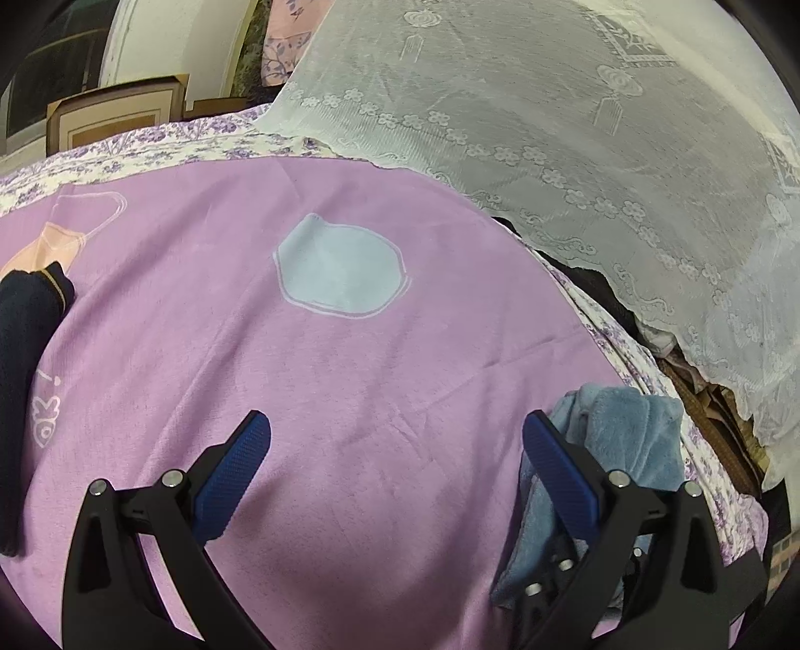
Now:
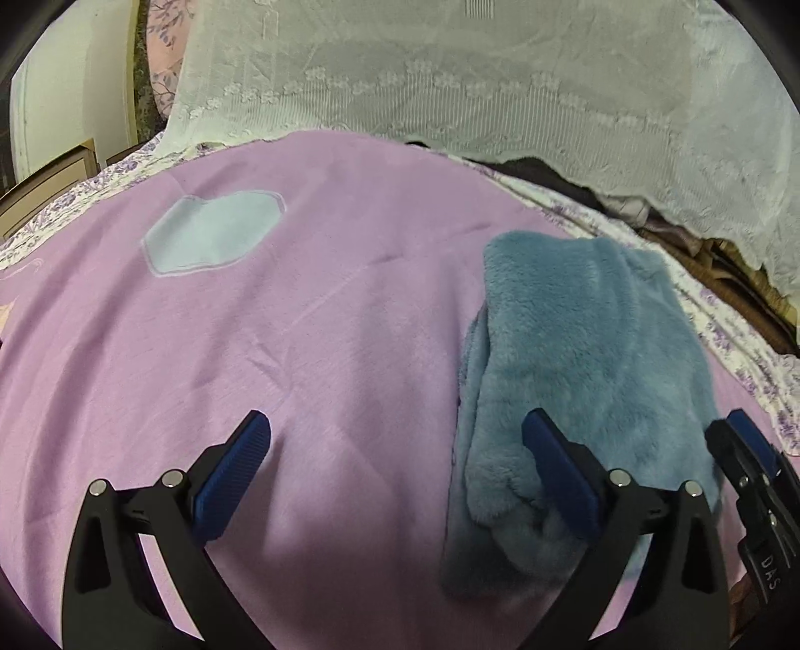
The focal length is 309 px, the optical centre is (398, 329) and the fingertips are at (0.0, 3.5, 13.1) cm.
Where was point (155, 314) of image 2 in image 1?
[293, 349]
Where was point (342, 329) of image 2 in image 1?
[465, 421]
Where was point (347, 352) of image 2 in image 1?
[469, 442]
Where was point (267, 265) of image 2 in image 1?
[398, 336]
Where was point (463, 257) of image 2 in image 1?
[535, 370]
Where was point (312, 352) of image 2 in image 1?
[445, 435]
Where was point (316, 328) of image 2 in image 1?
[446, 415]
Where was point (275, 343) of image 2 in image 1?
[413, 417]
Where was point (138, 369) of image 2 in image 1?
[283, 403]
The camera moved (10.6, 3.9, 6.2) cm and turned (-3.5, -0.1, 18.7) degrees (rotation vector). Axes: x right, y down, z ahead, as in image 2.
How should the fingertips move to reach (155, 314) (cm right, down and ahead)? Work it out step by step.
Same point in image 1: (293, 349)
Lens distortion: too large to triangulate
Depth ≈ 18.0 cm
Right of the camera ≈ -18.4 cm
Down from the camera ≈ -1.1 cm
From the fingertips = (right, down, depth) - fingertips = (-18.4, -1.1, 18.0) - (0.0, 3.5, 13.1) = (-18.4, -4.6, 4.9) cm
Between the fingers? no
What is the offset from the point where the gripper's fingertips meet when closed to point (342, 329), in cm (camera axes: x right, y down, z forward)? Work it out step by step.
Same point in image 1: (465, 421)
Lens distortion: small
With the camera's turn undone = (465, 421) rotated by (3.5, 0.1, -18.7) degrees = (487, 375)
Parallax in x = 487 - 342 = 145 px
Pixels from centre = 487 - 398 = 89 px
Depth = (focal length · move right - pixels from centre · move ahead) / parallax = (309 · 10.6 - 89 · 6.2) / 145 = (3275.4 - 551.8) / 145 = 2723.6 / 145 = 18.8 cm
Right of the camera = (x - centre x) · depth / focal length = (342 - 398) · 18.8 / 309 = -3.4 cm
Down from the camera = (y - centre y) · depth / focal length = (329 - 329) · 18.8 / 309 = 0.0 cm
From the fingertips = (right, down, depth) - fingertips = (-3.4, 0.0, 18.8) - (0.0, 3.5, 13.1) = (-3.4, -3.5, 5.7) cm
Between the fingers? no
